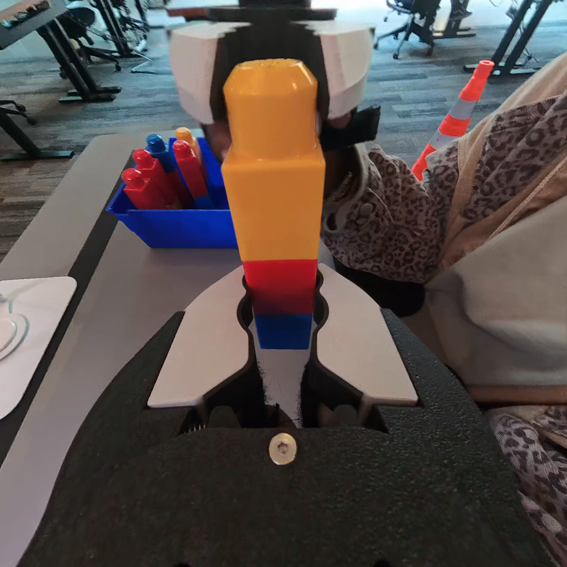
The Euclidean distance from the grey table at [128, 306] to the blue block at [283, 332] measures 36 centimetres.
The blue block at [283, 332] has a depth from the camera of 14 centimetres.
For the spot at pixel [381, 20] versus the grey table at [128, 306], the deeper object is the spot at pixel [381, 20].
The camera is separated from the spot at pixel [102, 139] by 68 centimetres.
